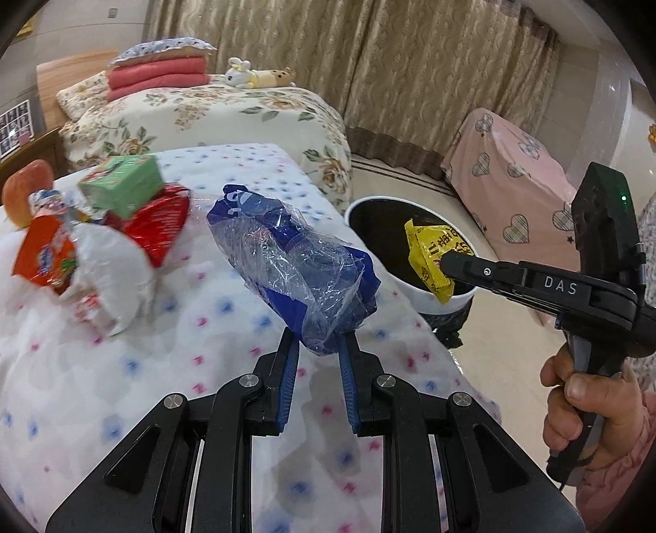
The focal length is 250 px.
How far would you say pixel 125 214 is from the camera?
0.147m

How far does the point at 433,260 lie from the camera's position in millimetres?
180

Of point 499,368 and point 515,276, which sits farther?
point 499,368

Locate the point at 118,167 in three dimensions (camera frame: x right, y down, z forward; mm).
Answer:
(-167, -86, 152)

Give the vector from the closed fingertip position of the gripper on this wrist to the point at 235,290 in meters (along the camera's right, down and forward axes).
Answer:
(-0.057, -0.020, 0.042)

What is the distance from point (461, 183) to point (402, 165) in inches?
21.76

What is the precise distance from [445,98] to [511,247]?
1.283 meters

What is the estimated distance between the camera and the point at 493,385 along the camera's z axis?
68.9 cm

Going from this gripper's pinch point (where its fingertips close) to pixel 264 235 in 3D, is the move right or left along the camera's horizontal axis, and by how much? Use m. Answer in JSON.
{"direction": "left", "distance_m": 0.023}

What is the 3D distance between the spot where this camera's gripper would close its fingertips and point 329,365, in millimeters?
29

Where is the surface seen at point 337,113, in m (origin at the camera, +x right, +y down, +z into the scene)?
(0.129, -0.950, 1.333)

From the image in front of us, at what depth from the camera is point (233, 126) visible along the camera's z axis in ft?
2.525

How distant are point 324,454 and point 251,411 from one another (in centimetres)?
6.9

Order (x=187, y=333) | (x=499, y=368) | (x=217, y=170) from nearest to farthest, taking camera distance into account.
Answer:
(x=187, y=333), (x=217, y=170), (x=499, y=368)

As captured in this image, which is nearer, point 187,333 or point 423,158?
point 187,333

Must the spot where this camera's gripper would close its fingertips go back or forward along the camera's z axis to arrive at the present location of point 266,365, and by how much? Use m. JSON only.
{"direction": "back", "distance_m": 0.041}

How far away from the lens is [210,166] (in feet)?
0.998

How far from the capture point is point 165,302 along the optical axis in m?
0.153

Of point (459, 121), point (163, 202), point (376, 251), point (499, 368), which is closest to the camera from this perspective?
point (163, 202)

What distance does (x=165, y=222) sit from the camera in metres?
0.182

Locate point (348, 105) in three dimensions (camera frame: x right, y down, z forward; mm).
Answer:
(252, -1263, 1652)

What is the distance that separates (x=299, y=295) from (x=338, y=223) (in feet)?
0.544

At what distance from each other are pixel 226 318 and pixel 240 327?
1.1 centimetres

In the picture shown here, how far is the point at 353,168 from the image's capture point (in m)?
1.708

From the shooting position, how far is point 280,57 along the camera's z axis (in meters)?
1.392

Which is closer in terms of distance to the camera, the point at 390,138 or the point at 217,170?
the point at 217,170

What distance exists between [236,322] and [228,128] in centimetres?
86.3
